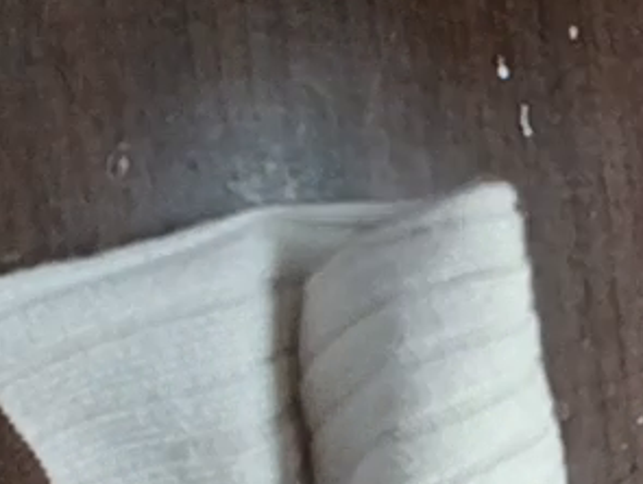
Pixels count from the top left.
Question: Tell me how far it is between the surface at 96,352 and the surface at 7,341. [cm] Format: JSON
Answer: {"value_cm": 1}

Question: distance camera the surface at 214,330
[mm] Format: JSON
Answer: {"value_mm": 82}

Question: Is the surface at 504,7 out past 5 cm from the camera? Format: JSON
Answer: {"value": true}

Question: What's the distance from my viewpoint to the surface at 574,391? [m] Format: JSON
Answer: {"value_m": 0.12}

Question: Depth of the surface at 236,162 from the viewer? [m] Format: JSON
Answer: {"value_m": 0.09}

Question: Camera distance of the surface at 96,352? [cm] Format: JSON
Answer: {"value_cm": 8}

